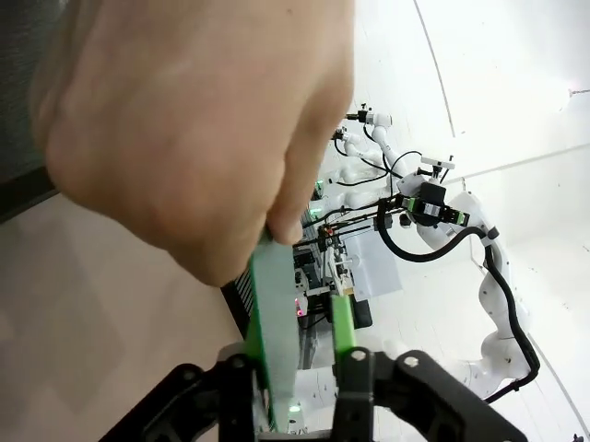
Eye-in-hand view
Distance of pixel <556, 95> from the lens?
98.8 in.

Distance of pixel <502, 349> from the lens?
27.5 in.

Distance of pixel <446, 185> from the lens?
160.9 in.

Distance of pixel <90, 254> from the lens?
9.4 in.

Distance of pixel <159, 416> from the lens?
3.6 in.

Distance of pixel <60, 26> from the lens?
3.4 in.

